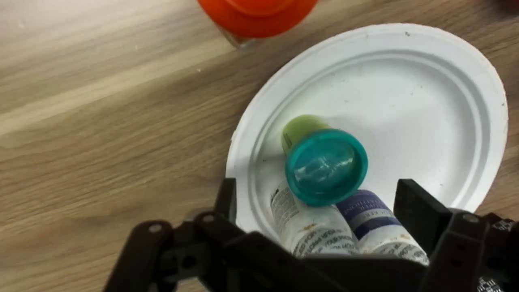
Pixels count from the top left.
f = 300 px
Operator: Starting at the white plate at (402, 86) in the picture, would you move down or up to reach the teal lid at (327, 159)?
Robot: down
Operator: which way does the red lid at (254, 18) move in the image to get to the teal lid at (327, 159), up or down?
Robot: down
Operator: From the camera's view, to reach the red lid at (254, 18), which way must the white plate at (402, 86) travel horizontally?
Robot: left
